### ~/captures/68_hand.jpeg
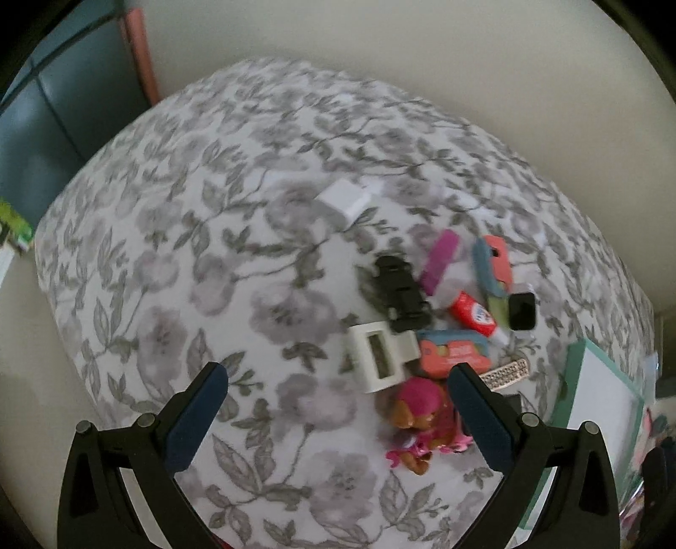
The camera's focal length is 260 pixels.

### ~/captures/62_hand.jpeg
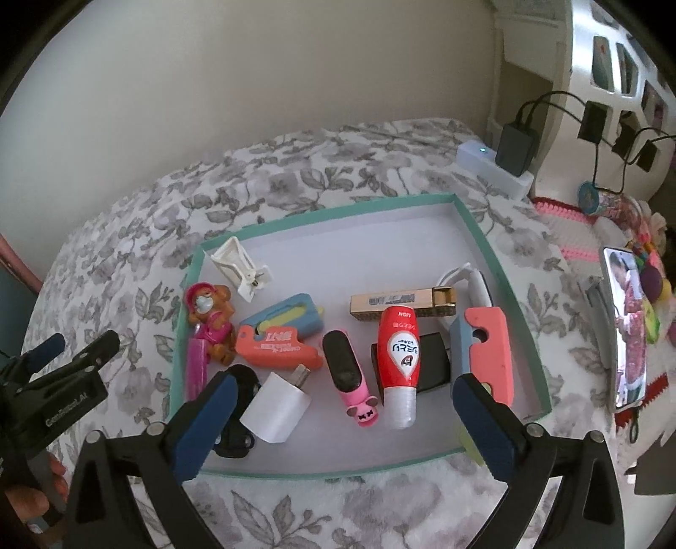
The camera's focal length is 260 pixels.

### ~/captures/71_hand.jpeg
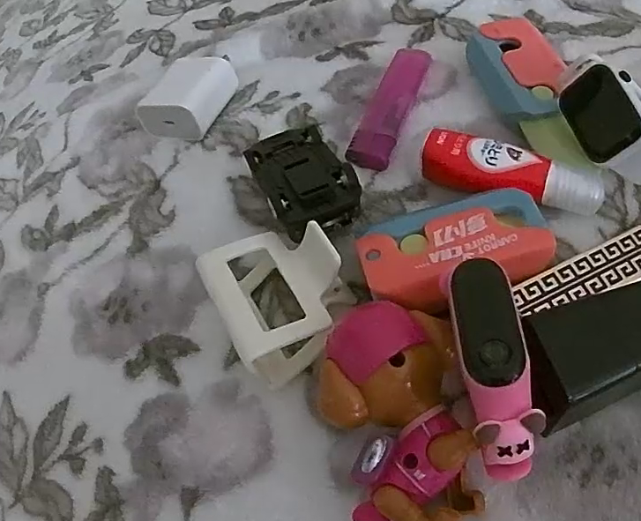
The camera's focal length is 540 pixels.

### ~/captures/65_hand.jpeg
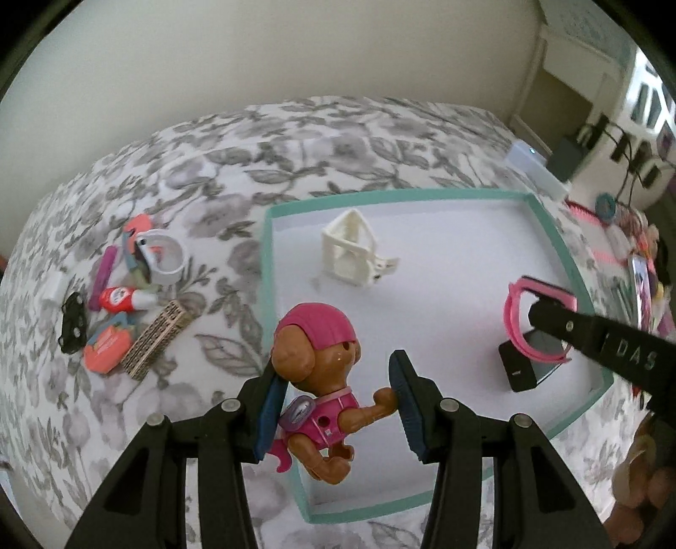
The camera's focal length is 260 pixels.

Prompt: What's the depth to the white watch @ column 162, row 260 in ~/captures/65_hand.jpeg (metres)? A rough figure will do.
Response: 0.22 m.

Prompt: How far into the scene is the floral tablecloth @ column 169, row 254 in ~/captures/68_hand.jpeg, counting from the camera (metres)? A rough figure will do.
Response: 0.23 m.

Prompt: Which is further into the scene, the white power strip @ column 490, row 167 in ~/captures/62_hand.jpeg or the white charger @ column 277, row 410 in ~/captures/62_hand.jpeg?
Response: The white power strip.

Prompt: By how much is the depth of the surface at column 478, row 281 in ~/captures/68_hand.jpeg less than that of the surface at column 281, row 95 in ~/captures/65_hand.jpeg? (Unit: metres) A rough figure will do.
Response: 0.13 m.

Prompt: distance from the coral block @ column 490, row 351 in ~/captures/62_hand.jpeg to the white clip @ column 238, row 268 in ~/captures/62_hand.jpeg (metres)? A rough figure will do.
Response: 0.20 m.

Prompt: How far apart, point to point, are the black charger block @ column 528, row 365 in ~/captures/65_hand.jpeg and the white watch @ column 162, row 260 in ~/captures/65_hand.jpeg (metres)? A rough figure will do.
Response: 0.33 m.

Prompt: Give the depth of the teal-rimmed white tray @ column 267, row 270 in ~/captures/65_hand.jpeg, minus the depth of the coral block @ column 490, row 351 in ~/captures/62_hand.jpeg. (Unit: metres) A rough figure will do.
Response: 0.03 m.

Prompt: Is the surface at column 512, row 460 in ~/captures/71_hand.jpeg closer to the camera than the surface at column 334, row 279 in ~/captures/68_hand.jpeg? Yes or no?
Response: Yes.

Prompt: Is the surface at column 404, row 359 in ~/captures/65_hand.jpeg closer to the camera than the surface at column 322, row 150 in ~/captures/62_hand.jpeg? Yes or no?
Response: Yes.

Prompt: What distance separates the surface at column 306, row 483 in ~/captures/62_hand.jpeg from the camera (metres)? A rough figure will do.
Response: 0.16 m.

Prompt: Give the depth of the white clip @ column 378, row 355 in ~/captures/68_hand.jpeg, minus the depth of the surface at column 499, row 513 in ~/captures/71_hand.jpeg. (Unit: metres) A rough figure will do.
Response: 0.04 m.

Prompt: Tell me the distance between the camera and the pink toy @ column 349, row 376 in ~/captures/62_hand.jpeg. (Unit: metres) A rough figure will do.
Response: 0.14 m.

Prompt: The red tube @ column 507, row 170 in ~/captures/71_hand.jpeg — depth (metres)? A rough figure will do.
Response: 0.20 m.

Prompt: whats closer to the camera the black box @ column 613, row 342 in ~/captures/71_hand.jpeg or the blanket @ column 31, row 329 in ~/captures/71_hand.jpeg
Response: The black box.

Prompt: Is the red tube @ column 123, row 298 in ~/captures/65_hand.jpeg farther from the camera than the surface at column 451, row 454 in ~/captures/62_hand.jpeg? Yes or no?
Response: Yes.

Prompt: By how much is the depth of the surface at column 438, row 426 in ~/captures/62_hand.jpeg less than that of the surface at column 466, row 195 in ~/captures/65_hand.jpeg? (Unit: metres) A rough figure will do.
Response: 0.06 m.

